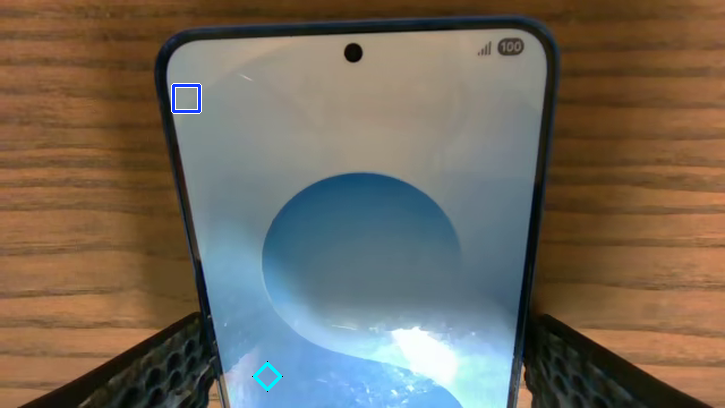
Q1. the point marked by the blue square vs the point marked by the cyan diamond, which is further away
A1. The point marked by the cyan diamond

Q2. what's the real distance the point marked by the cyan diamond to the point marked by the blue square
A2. About 2.6 in

